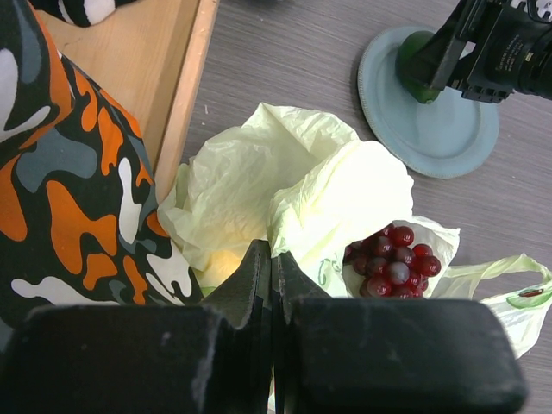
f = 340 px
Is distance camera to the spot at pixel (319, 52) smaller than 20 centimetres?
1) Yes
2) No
2)
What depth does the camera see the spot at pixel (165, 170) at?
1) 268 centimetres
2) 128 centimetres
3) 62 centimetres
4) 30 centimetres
4)
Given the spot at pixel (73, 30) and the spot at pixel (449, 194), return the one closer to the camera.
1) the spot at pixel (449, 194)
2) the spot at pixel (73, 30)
2)
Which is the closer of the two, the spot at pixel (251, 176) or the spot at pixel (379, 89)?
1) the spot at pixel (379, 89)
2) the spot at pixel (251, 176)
2)
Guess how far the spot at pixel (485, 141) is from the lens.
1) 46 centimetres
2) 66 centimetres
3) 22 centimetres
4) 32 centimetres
1)
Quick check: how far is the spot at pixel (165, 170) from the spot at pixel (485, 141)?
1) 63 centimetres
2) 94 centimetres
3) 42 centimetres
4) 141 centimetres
3)
